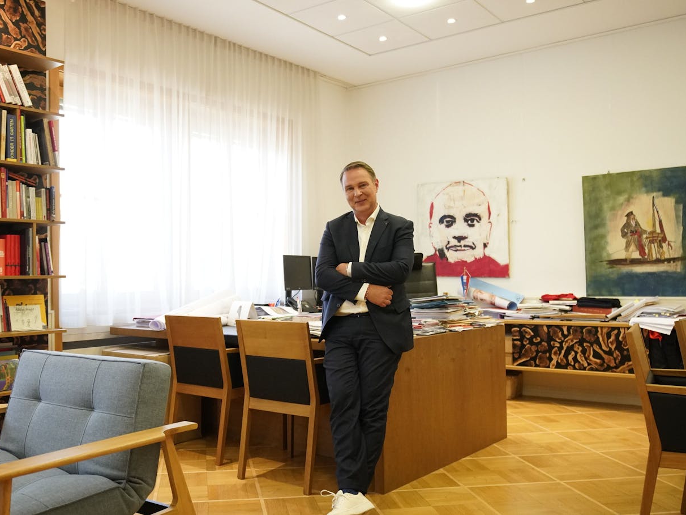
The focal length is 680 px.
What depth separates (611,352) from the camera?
5468mm

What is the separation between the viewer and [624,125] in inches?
234

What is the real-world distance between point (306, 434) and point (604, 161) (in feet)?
11.9

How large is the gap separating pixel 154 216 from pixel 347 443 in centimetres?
282

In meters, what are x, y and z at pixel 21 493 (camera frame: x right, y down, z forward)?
(-0.96, 0.71, 1.99)

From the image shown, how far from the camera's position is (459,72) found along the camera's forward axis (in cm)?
679

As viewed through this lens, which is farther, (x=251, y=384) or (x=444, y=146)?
(x=444, y=146)

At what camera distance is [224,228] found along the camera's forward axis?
583 centimetres

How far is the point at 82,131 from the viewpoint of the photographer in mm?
4686

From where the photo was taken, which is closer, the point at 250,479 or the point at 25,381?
the point at 25,381

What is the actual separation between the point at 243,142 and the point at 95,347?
7.52ft

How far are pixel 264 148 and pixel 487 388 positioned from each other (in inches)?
125

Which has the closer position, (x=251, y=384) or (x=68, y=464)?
(x=68, y=464)

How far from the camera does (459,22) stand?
220 inches

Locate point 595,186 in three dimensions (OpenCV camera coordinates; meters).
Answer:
(2.16, -0.61, 6.02)

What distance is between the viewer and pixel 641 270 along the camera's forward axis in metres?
5.79

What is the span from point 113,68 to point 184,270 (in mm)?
1629

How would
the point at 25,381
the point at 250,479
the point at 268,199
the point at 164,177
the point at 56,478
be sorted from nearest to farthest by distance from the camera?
the point at 56,478 < the point at 25,381 < the point at 250,479 < the point at 164,177 < the point at 268,199

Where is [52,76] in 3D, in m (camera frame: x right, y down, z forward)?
(-1.88, -1.17, 4.31)

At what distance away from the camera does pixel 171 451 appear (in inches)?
85.7

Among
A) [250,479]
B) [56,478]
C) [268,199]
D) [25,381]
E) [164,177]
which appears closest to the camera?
[56,478]

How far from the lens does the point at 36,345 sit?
13.4 feet

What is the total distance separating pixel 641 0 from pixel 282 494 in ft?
14.6
